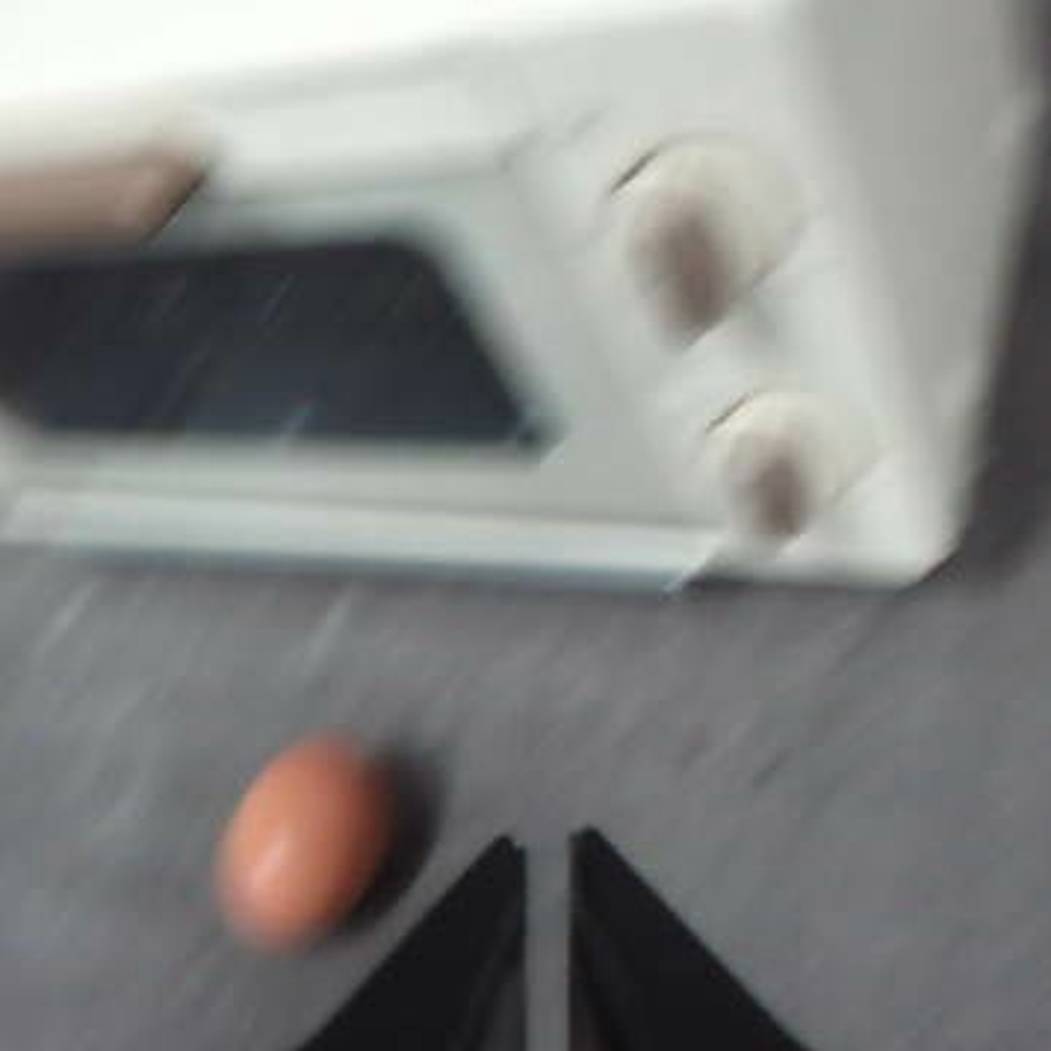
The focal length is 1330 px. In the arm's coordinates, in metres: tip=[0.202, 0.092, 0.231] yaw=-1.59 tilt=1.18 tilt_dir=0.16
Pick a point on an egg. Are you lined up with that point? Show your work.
Egg: pixel (302, 842)
Spot straight below the gripper: below the picture
Gap right in the picture ≈ -0.138 m
Gap up in the picture ≈ 0.131 m
Picture right, in the arm's axes = (cos(yaw), sin(yaw)) = (cos(-1.59), sin(-1.59)) = (-0.019, -1.000)
Picture up, in the arm's axes = (-sin(yaw), cos(yaw)) = (1.000, -0.019)
Move = gap right × picture right + gap up × picture up = -0.138 × (-0.019, -1.000) + 0.131 × (1.000, -0.019) = (0.134, 0.136) m
Target = tip + move = (0.202, 0.092) + (0.134, 0.136) = (0.336, 0.228) m
Distance to move = √(0.134² + 0.136²) = 0.191 m
Lined up (within 0.02 m)? 0.191 ≥ 0.02, so no
